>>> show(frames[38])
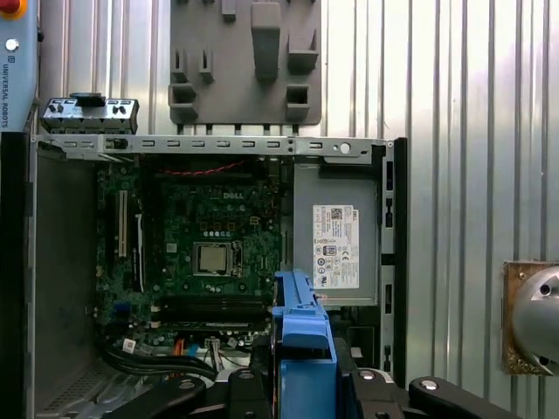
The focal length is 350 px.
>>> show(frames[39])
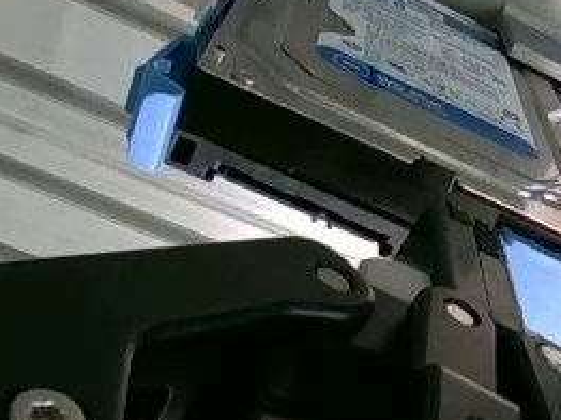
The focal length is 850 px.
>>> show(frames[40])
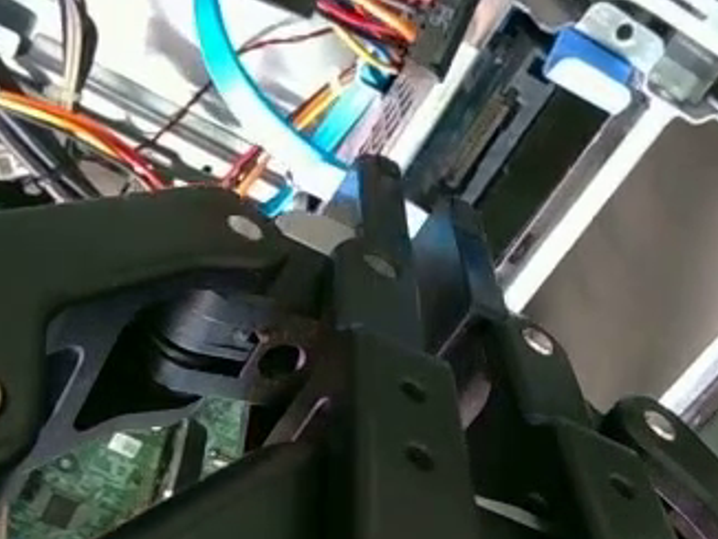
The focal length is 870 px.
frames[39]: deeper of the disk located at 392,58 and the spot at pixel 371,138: The disk located at 392,58
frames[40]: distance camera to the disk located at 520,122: 182 mm
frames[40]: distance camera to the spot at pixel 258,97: 169 mm
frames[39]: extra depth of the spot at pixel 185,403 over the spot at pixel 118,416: 24 mm
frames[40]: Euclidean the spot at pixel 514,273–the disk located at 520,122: 35 mm
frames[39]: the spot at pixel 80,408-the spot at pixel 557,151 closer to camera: The spot at pixel 80,408
